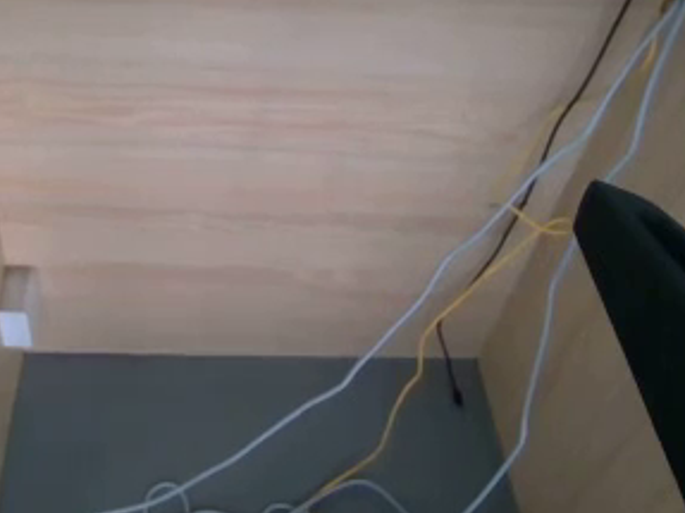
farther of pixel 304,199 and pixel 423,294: pixel 423,294
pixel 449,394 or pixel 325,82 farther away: pixel 449,394
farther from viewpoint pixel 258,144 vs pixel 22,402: pixel 22,402
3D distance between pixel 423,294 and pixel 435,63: 14.2 in
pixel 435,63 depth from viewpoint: 31.2 in
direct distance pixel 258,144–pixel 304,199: 3.9 in
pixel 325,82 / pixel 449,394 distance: 20.7 in
